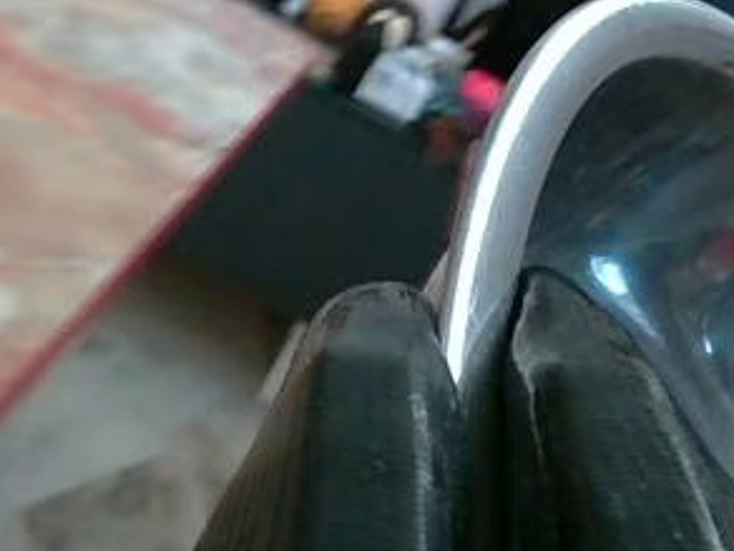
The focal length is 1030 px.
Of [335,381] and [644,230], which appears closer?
[335,381]

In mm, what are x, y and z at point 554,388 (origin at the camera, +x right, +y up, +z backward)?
(14, -8, -75)

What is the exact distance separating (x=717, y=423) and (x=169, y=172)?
1.233 feet

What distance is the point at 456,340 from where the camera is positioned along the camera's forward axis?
85 mm

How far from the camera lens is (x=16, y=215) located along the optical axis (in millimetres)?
409

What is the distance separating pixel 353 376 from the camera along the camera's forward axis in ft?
0.233

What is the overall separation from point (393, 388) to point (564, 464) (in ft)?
0.041

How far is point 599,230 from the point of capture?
0.547 ft

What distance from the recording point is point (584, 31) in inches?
4.71

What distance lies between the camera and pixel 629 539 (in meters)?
0.062

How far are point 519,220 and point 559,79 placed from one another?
2.3cm

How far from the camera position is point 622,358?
7.8 centimetres

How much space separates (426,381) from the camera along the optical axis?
2.83 inches

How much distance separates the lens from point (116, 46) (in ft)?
2.097

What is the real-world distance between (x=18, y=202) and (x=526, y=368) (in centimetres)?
37.6

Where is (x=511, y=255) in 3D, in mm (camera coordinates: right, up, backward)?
(13, 2, -93)

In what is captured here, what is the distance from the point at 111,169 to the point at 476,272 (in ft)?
1.387

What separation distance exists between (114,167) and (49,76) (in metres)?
0.088

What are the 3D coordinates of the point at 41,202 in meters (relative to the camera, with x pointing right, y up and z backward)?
(-0.137, 0.031, -0.429)
